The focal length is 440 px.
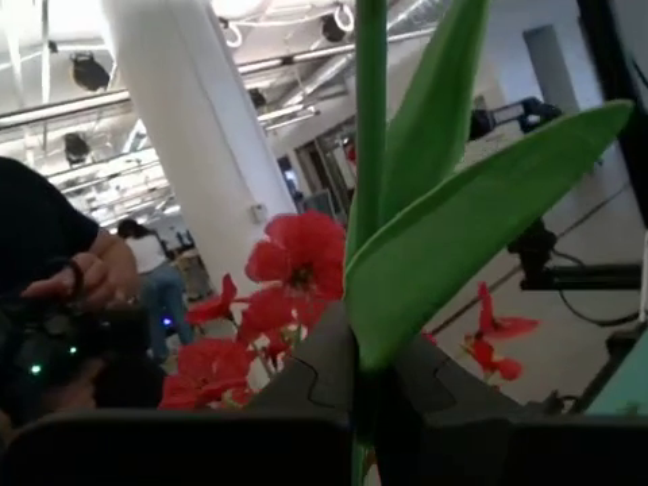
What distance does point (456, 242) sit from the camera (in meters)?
0.080

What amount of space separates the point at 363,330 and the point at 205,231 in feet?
8.491

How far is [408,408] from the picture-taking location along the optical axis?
6.5cm

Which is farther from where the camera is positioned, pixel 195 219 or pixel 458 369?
pixel 195 219

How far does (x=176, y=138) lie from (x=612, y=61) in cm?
222.0

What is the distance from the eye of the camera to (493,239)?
0.079m

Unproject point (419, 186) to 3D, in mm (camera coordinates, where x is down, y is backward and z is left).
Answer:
(-13, -101, -22)

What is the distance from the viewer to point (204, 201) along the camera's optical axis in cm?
251.5

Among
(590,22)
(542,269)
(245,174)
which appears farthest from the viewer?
(245,174)

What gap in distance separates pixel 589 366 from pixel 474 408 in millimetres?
713

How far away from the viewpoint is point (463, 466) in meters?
0.048

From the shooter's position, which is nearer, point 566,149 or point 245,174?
point 566,149

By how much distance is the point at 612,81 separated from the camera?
2.227 ft

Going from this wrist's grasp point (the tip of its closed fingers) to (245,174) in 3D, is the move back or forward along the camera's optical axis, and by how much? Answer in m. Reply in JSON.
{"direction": "forward", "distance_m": 2.427}

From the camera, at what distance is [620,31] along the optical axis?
66.1 cm

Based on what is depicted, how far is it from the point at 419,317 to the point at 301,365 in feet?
0.080

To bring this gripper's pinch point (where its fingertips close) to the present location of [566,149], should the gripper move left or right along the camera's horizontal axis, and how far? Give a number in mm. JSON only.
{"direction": "right", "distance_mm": 33}

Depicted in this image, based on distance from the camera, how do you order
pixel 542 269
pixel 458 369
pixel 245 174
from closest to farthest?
1. pixel 458 369
2. pixel 542 269
3. pixel 245 174

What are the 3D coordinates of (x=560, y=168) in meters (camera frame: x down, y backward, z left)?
(-0.013, -0.077, -0.041)

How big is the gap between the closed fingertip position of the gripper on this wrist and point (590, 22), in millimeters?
771

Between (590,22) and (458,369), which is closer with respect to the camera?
(458,369)

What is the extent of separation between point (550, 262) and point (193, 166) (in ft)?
6.648

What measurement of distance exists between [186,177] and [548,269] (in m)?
2.067

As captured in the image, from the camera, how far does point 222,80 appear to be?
8.238 feet

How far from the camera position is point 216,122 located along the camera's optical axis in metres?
2.486

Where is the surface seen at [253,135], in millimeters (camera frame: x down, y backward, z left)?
(-631, -2593, 418)

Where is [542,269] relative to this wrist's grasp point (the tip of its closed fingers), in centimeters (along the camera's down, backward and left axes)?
(3.6, -81.2, -44.4)
